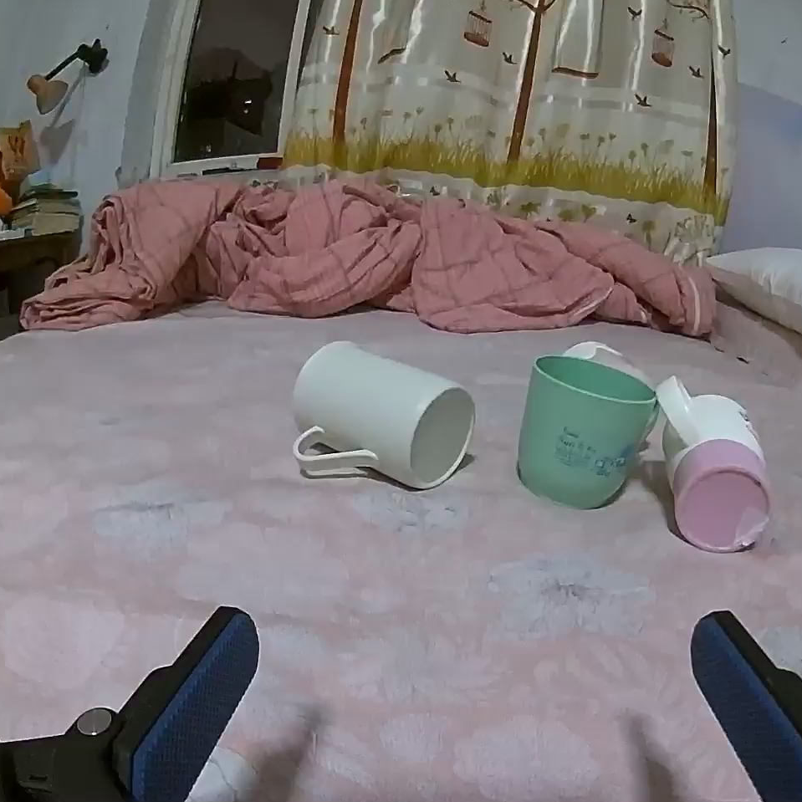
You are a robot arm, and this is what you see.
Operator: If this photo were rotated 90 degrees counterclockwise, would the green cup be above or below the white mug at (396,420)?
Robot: Above
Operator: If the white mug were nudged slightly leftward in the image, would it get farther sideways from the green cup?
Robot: Yes
